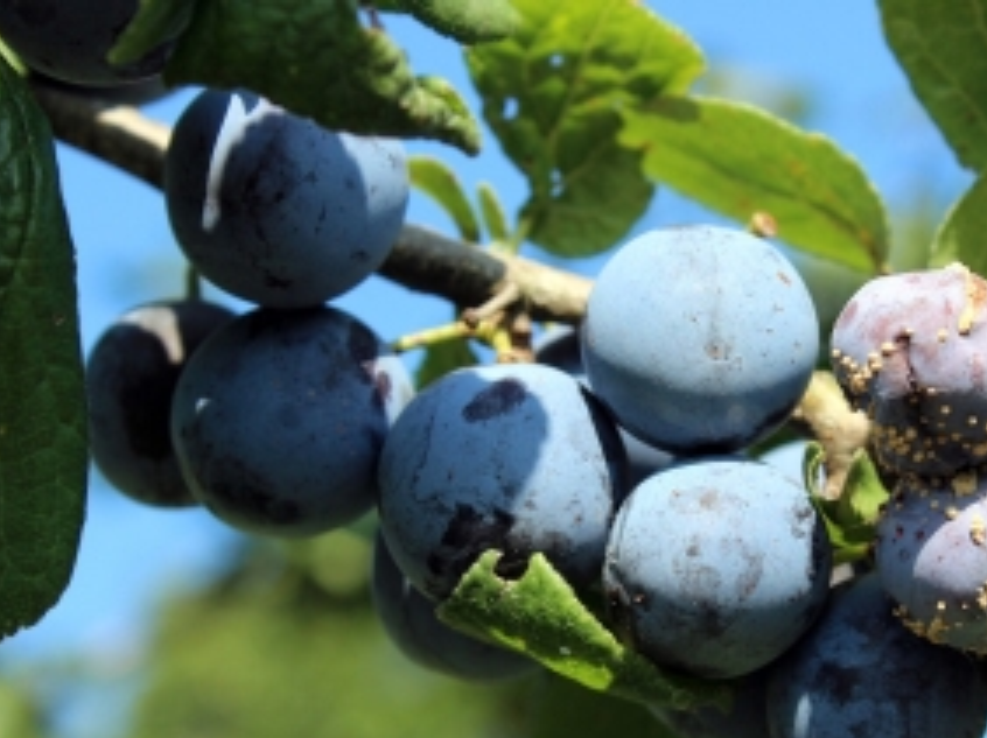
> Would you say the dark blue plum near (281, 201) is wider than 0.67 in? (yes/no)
Yes.
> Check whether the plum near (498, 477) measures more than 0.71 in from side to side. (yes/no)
Yes.
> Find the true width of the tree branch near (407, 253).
0.3 in.
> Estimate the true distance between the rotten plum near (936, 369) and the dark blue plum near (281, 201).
3.7 in.
